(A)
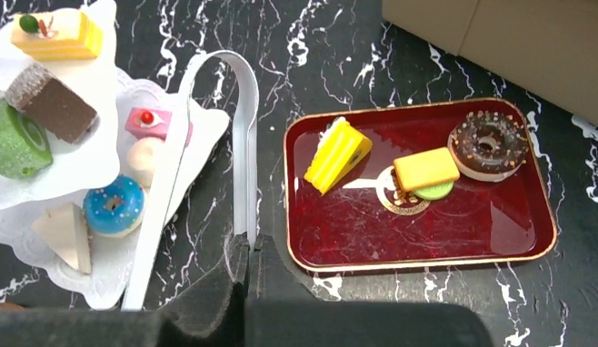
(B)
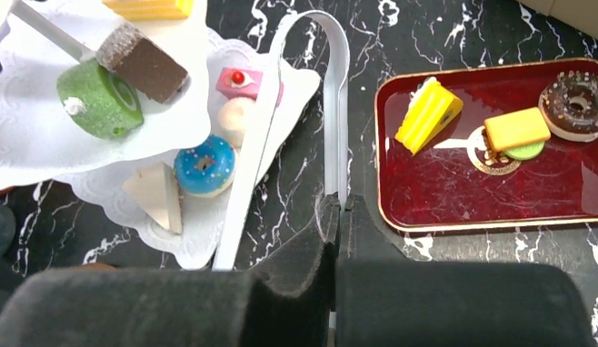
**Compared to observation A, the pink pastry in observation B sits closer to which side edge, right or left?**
Right

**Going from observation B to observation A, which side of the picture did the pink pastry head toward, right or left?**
Left

